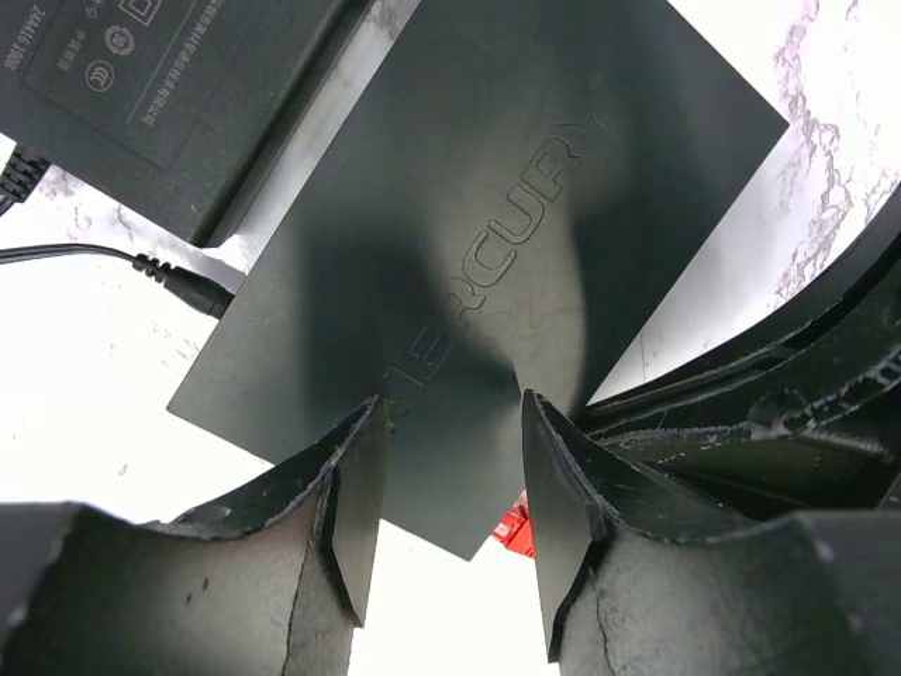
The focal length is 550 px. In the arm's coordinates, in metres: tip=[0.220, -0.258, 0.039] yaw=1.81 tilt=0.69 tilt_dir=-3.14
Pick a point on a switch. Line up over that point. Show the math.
Switch: at (534, 213)
Spot straight below the gripper: (448, 402)
Offset right in the picture ≈ 0.023 m
Offset up in the picture ≈ 0.051 m
Picture right, in the arm's axes = (cos(yaw), sin(yaw)) = (cos(1.81), sin(1.81)) = (-0.237, 0.972)
Picture up, in the arm's axes = (-sin(yaw), cos(yaw)) = (-0.972, -0.237)
Move = offset right × picture right + offset up × picture up = 0.023 × (-0.237, 0.972) + 0.051 × (-0.972, -0.237) = (-0.055, 0.010) m
Goal = tip + move = (0.220, -0.258) + (-0.055, 0.010) = (0.165, -0.248) m
Length of the move = √((-0.055)² + 0.010²) = 0.056 m
Lined up already (within 0.02 m)? 0.056 ≥ 0.02, so no
